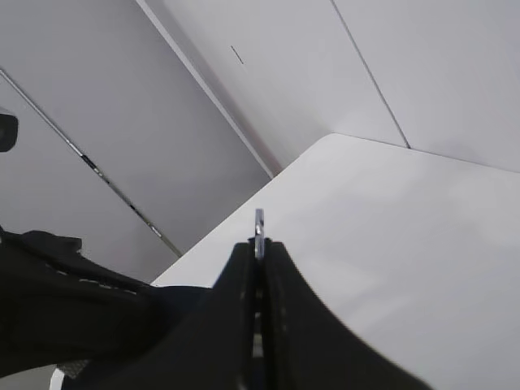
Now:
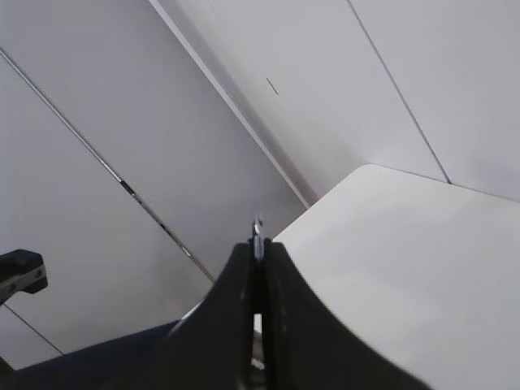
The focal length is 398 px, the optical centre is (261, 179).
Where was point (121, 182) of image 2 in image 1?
[82, 156]
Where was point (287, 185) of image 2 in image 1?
[257, 162]
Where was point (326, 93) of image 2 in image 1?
[289, 60]
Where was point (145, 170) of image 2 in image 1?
[109, 145]
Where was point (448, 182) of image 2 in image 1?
[408, 147]
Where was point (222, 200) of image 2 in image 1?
[190, 176]
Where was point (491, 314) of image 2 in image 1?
[443, 270]
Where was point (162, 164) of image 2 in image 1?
[126, 139]
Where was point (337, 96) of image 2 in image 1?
[300, 62]
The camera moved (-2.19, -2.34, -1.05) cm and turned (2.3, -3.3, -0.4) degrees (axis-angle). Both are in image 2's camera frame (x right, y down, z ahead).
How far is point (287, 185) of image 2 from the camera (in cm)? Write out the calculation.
Match in image 1: (257, 162)
Lens distortion: small
Without the rotation = (257, 162) rotated by (-2.3, 3.3, 0.4) degrees = (280, 178)
Disparity in x = 280 - 287 = -7 px, too small to triangulate
Depth ~ 124.2 cm
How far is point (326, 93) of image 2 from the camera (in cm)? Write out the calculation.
Match in image 1: (289, 60)
Lens distortion: small
Without the rotation = (289, 60) rotated by (-2.3, 3.3, 0.4) degrees = (312, 77)
Disparity in y = 77 - 93 = -16 px
Pixels from centre = 77 - 179 = -102 px
Depth = (focal length * move down - pixels from centre * move ahead) / disparity = (398 * (-2.34) - (-102) * (-1.05)) / (-16) = (-931.32 - 107.1) / (-16) = -1038.42 / (-16) = 64.9 cm
